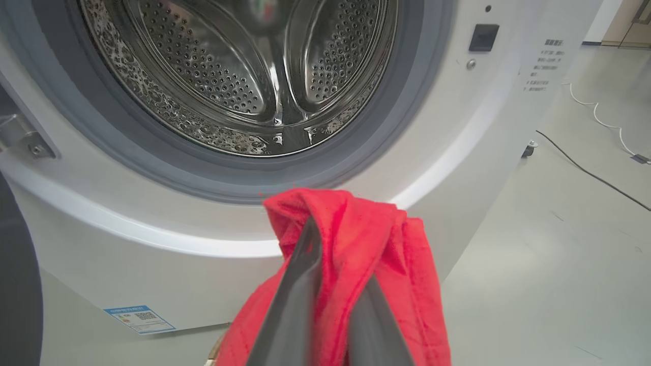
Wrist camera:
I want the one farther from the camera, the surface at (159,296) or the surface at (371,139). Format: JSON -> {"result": "surface at (159,296)"}
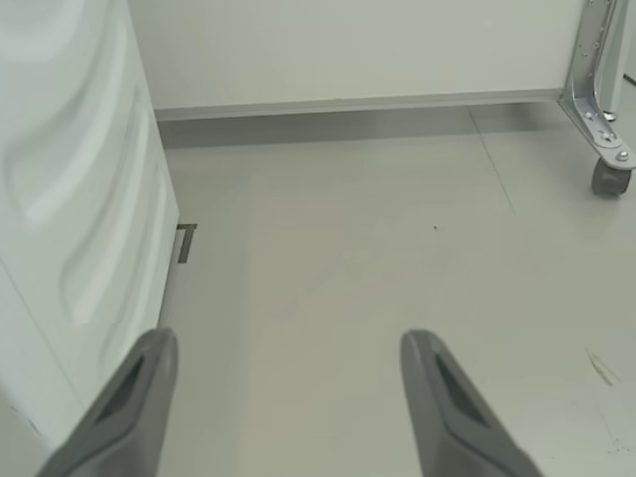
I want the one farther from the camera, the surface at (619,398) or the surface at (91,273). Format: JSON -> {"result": "surface at (619,398)"}
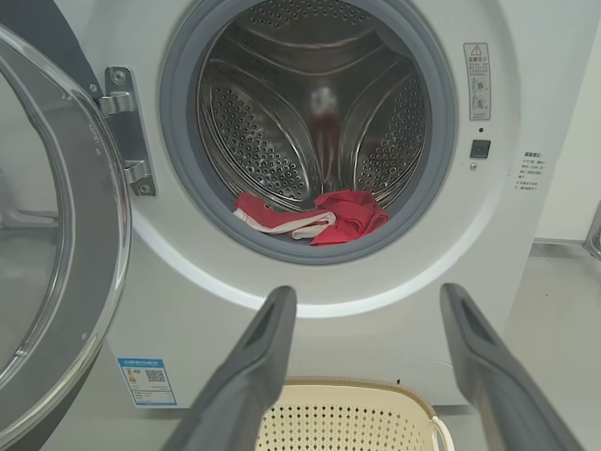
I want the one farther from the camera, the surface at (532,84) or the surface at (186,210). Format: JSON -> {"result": "surface at (186,210)"}
